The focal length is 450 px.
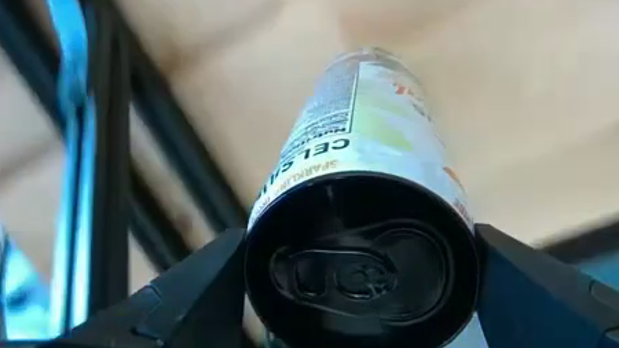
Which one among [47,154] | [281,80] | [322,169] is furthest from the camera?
[47,154]

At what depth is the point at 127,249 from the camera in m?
0.191

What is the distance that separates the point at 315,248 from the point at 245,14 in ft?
0.610

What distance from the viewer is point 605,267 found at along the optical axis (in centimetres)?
25.7

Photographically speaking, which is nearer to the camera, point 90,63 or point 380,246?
point 380,246

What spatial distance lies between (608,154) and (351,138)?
0.195 metres

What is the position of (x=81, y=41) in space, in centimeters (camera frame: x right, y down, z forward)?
(-11.5, -6.7, 22.5)

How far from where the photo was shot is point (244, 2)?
24.6cm

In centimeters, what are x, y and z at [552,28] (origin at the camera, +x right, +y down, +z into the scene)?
(12.1, -7.2, 21.7)

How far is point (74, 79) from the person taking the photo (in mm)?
222

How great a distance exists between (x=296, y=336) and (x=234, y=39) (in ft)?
0.633

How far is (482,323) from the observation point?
3.74 inches

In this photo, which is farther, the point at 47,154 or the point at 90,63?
the point at 47,154

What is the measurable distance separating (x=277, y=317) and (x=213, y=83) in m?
0.192

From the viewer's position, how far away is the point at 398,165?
0.096m

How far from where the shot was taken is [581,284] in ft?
0.240

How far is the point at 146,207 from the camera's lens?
11.46 inches

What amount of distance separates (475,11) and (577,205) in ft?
0.403

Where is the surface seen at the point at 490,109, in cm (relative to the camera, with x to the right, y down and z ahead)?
(9.8, -3.5, 23.8)

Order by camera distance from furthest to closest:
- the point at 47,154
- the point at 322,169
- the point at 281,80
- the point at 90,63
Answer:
the point at 47,154, the point at 281,80, the point at 90,63, the point at 322,169

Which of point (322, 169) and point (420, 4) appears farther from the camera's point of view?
point (420, 4)

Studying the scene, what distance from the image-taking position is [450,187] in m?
0.099

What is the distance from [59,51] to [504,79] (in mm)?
257
